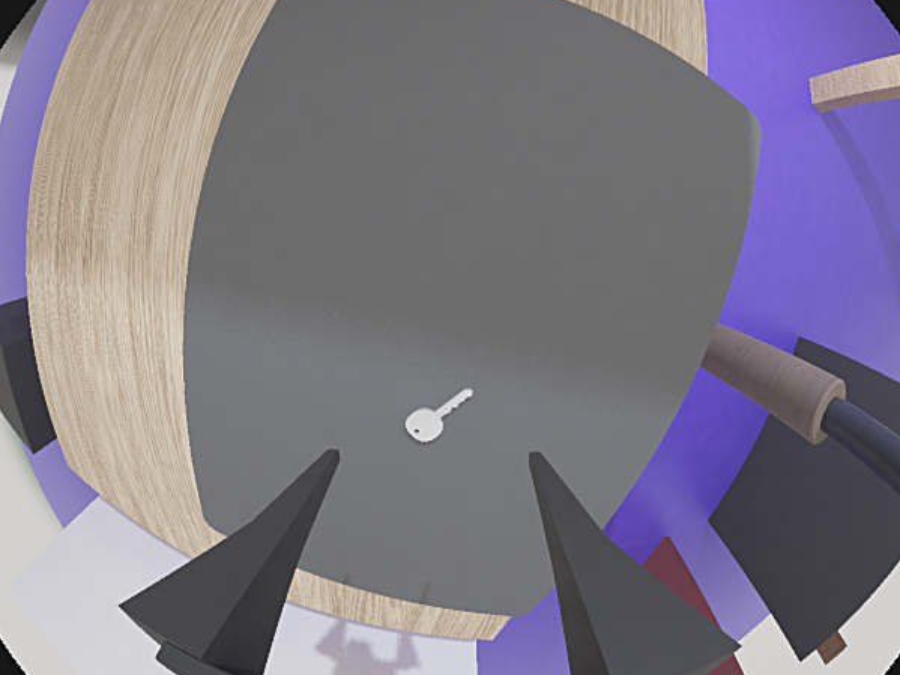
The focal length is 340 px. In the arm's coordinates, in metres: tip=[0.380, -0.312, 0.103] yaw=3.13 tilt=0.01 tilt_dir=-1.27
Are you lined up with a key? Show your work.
Key: pixel (431, 418)
Where the gripper would land: (445, 360)
Offset right in the picture ≈ -0.010 m
Offset up in the picture ≈ -0.044 m
Picture right, in the arm's axes = (cos(yaw), sin(yaw)) = (cos(3.13), sin(3.13)) = (-1.000, 0.012)
Picture up, in the arm's axes = (-sin(yaw), cos(yaw)) = (-0.012, -1.000)
Move = offset right × picture right + offset up × picture up = -0.010 × (-1.000, 0.012) + (-0.044) × (-0.012, -1.000) = (0.011, 0.044) m
Target = tip + move = (0.380, -0.312) + (0.011, 0.044) = (0.391, -0.268) m
Distance to move = √(0.011² + 0.044²) = 0.045 m
Lined up (within 0.02 m)? 0.045 ≥ 0.02, so no
